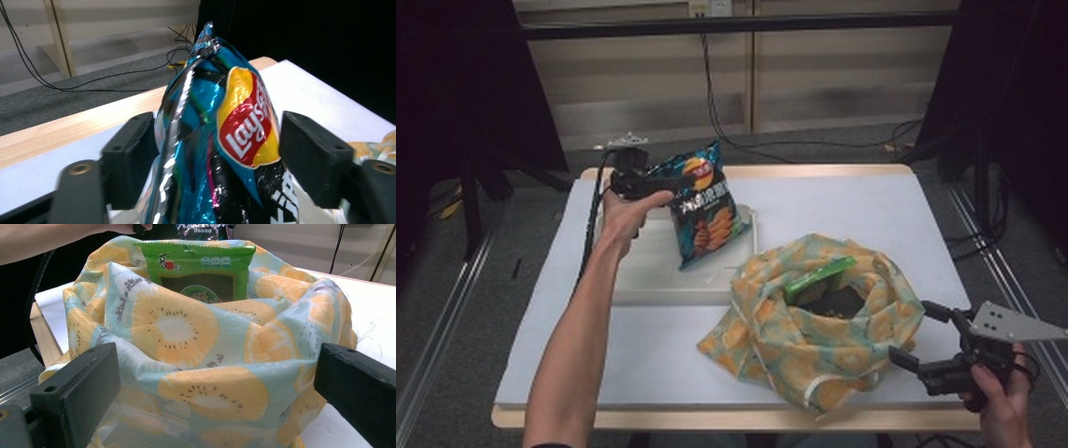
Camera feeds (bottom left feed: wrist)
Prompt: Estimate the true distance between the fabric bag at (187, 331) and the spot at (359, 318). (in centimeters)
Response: About 32.6 cm

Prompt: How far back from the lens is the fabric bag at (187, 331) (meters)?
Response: About 0.101 m

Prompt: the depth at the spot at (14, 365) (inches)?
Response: About 53.8 in

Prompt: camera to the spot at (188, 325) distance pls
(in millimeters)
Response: About 100 mm

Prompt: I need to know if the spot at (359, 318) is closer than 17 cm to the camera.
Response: No

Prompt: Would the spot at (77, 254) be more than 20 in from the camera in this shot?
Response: Yes

